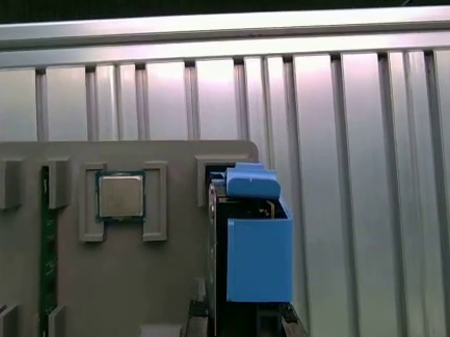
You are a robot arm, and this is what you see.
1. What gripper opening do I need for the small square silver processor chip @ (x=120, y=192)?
The width across the small square silver processor chip @ (x=120, y=192) works out to 3 cm.
